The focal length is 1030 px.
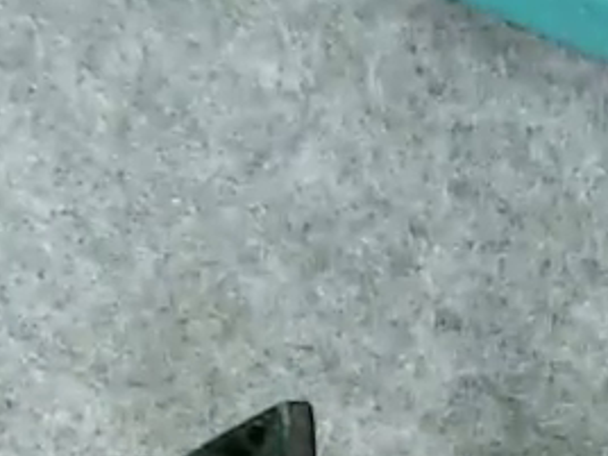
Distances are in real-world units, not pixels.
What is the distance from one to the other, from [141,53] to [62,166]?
0.023 metres

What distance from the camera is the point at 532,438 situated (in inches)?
6.26

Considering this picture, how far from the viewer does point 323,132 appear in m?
0.164

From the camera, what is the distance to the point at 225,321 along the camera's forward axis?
16.8cm

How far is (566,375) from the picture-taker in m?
0.158

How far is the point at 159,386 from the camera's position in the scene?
17.1 cm

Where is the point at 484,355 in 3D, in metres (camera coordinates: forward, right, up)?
(0.160, 0.028, -0.020)

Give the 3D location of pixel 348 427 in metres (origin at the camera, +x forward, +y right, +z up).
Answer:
(0.165, 0.007, -0.032)

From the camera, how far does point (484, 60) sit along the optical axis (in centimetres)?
15.9

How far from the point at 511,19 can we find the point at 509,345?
5.0 centimetres

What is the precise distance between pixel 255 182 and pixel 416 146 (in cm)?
2.7

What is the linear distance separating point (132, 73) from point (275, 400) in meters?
0.058

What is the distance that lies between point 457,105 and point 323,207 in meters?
0.026

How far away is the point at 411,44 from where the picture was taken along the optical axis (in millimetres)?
161

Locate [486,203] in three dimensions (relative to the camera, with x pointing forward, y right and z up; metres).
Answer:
(0.160, 0.028, 0.004)

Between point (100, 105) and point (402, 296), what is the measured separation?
0.058 meters

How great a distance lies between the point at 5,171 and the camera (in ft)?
0.576

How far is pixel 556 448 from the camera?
15.8cm
